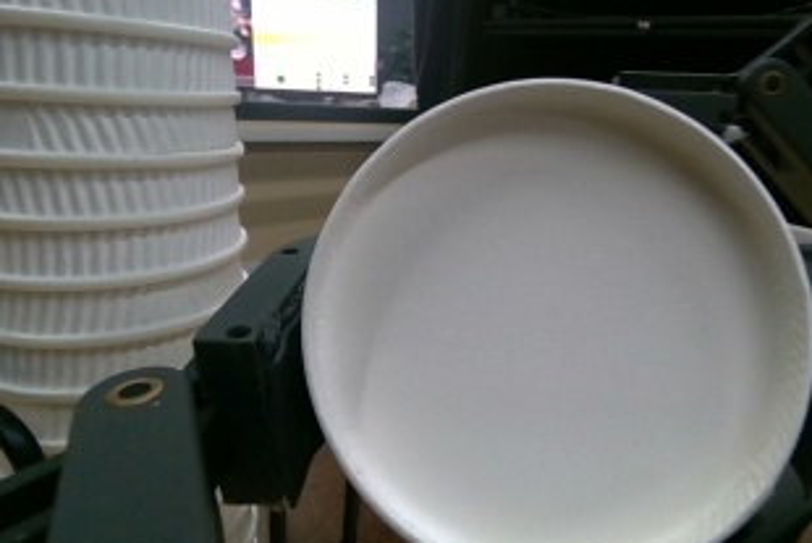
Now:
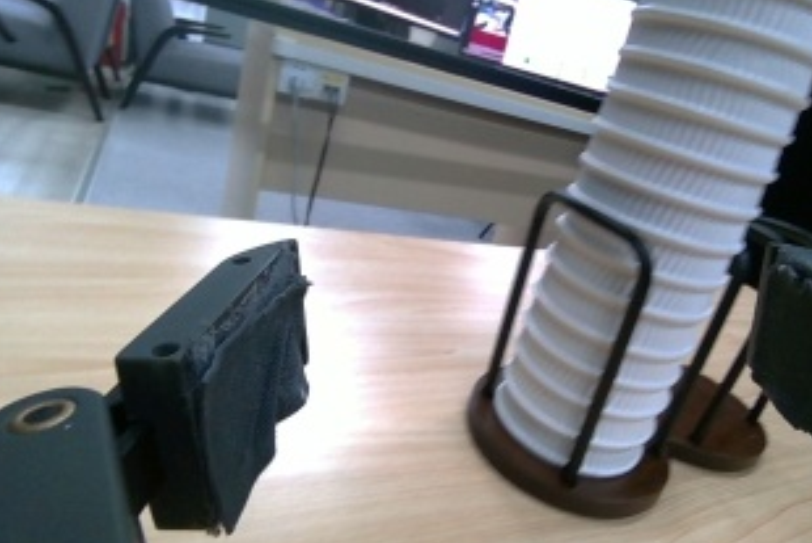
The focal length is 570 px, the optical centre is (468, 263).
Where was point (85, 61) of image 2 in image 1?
out of view
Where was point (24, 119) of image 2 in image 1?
out of view
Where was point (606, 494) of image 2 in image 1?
out of view
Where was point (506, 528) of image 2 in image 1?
out of view
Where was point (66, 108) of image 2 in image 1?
out of view
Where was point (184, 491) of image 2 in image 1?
on the gripper
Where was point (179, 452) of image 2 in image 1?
on the gripper
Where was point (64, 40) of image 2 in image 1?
out of view
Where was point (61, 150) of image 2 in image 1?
out of view
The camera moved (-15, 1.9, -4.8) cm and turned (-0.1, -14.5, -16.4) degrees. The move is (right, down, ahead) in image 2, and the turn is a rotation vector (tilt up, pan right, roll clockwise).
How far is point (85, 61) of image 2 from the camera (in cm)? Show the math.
Same point in image 1: out of view, so can't triangulate
Estimated depth ≈ 268.4 cm
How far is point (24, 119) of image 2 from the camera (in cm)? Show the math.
Same point in image 1: out of view, so can't triangulate
Estimated depth ≈ 248.4 cm
